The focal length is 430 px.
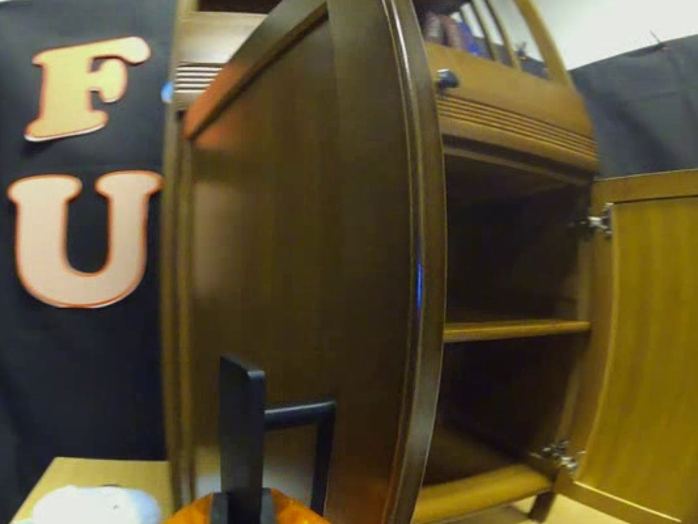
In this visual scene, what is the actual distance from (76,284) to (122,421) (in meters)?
0.358

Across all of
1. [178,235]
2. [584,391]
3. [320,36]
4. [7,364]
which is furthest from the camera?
[7,364]

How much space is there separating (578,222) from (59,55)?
1131 millimetres

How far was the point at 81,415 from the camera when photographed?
2.340 feet

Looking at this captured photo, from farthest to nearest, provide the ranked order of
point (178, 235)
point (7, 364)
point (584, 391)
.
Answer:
1. point (7, 364)
2. point (584, 391)
3. point (178, 235)

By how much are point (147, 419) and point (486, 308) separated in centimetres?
75.2

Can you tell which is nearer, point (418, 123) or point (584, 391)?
point (418, 123)

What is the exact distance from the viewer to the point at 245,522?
102 mm

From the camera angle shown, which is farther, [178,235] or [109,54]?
[109,54]

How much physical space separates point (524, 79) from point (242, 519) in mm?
587

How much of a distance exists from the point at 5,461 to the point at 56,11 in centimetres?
134.4

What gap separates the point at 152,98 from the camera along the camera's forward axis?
2.584ft

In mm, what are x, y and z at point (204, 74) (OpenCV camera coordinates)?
(-126, -213, 354)

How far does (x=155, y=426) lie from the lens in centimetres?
77.5

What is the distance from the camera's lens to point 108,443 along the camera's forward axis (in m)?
0.731

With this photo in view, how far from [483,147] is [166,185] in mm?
337

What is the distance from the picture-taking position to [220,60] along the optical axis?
36.0cm

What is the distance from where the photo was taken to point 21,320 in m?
0.677

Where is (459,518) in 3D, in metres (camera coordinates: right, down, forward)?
(0.182, 0.390, 0.473)

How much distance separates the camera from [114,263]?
730mm

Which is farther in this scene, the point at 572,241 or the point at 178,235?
the point at 572,241

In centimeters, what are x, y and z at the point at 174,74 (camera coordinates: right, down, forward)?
(-15.5, -21.5, 34.7)

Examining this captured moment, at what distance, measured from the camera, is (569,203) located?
1.876 feet
